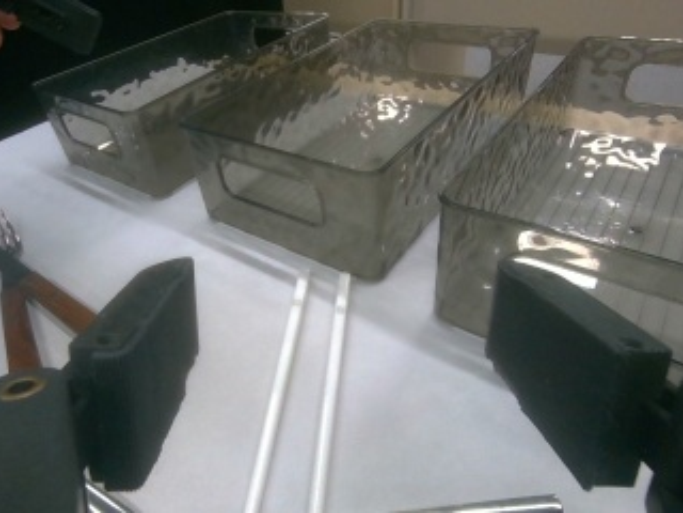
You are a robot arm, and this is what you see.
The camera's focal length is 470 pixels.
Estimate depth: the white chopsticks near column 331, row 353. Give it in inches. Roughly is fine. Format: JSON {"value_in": 9}
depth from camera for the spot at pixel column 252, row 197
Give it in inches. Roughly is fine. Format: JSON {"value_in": 13}
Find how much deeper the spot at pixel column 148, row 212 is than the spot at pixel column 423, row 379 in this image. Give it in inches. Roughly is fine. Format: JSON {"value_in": 5}
